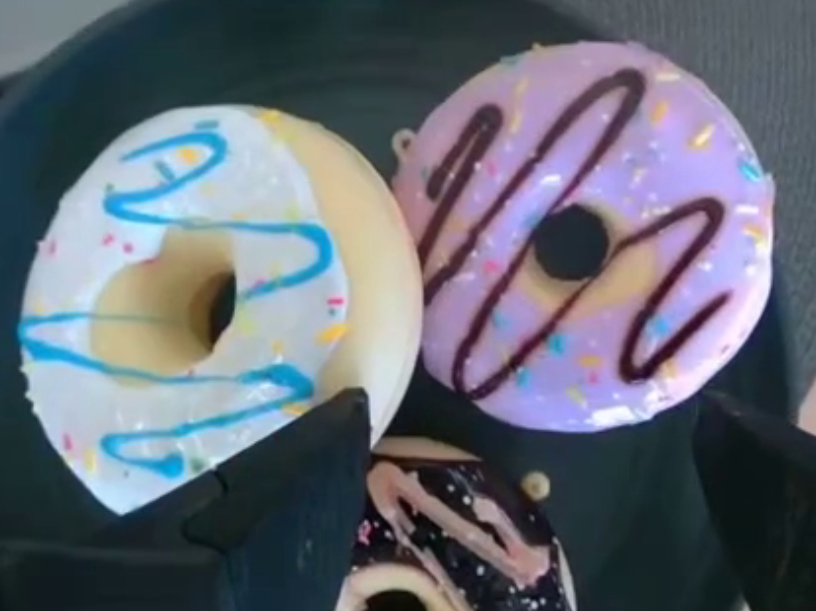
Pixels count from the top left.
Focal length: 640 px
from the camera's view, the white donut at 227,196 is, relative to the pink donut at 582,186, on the left.
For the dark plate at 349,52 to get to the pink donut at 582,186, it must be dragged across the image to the right.
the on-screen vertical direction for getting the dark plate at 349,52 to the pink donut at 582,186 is down
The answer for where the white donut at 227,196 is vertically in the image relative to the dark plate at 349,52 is down.
